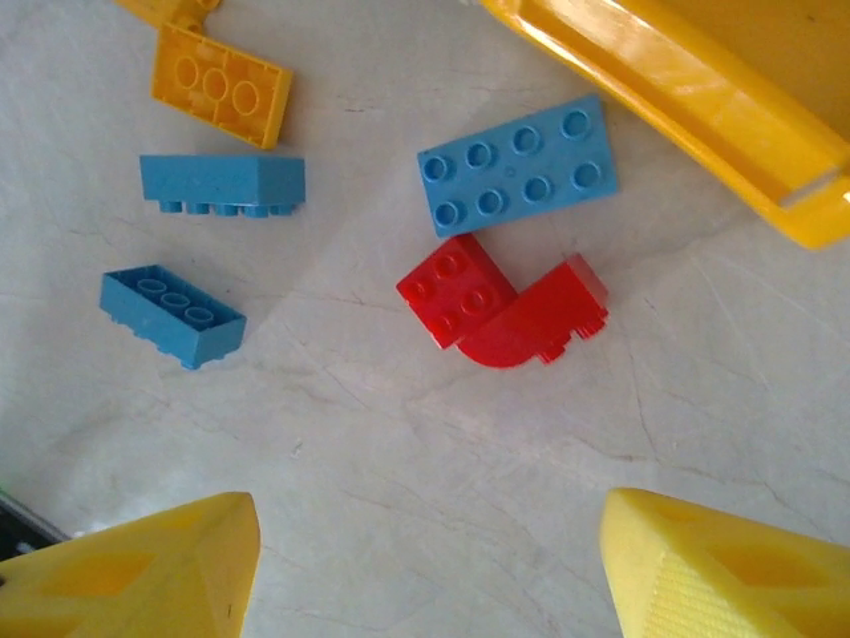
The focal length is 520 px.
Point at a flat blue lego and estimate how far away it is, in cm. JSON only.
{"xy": [518, 162], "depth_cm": 17.4}
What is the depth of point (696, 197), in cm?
17.1
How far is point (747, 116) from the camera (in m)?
0.13
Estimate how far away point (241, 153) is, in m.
0.24
